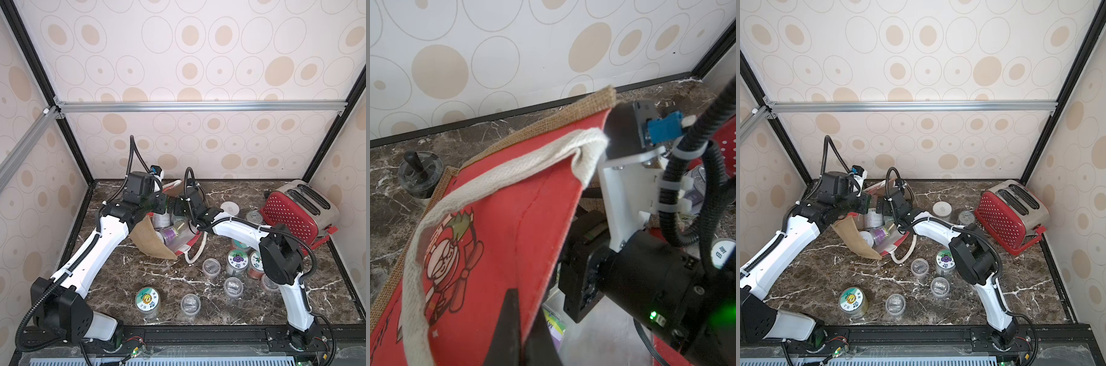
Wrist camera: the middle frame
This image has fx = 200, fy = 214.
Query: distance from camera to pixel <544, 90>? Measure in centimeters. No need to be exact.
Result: It's roughly 53 centimeters from the lens.
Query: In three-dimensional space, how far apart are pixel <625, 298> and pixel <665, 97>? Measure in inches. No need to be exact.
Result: About 24 inches apart.
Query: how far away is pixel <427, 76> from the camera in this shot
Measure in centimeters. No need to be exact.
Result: Its depth is about 36 centimeters.
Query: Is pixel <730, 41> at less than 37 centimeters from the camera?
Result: Nope.
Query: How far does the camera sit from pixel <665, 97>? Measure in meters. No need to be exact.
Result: 0.62 meters.
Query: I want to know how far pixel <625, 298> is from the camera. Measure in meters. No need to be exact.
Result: The depth is 0.15 meters.
